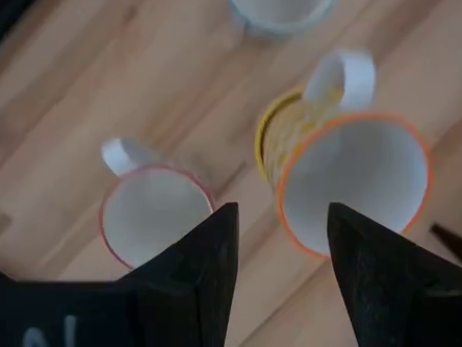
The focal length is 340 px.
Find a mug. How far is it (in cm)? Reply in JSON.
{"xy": [157, 204], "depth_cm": 26.0}
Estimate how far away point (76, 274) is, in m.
0.36
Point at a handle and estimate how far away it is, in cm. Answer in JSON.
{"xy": [127, 154], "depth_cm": 25.0}
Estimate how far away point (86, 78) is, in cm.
32.2
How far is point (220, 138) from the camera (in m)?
0.35
